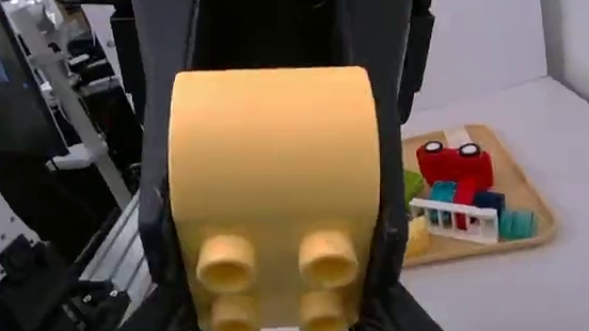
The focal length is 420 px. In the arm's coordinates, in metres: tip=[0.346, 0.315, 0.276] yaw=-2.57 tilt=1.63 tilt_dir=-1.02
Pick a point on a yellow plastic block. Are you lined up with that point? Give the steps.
Yellow plastic block: pixel (274, 148)
Going straight down, the gripper lands: below the image
Offset right in the image ~ 0.010 m
Offset up in the image ~ -0.017 m (measured in the arm's xy plane; from this camera angle, the point appears above the landing spot)
Image right, in the arm's axes = (cos(yaw), sin(yaw)) = (cos(-2.57), sin(-2.57)) = (-0.841, -0.541)
Image up, in the arm's axes = (-sin(yaw), cos(yaw)) = (0.541, -0.841)
Move = offset right * image right + offset up * image up = 0.010 * (-0.841, -0.541) + (-0.017) * (0.541, -0.841) = (-0.018, 0.009) m
Goal = tip + move = (0.346, 0.315) + (-0.018, 0.009) = (0.328, 0.324) m
Distance to move = sqrt((-0.018)**2 + 0.009**2) = 0.02012 m
Lined up (within 0.02 m)? 0.02012 >= 0.02, so no
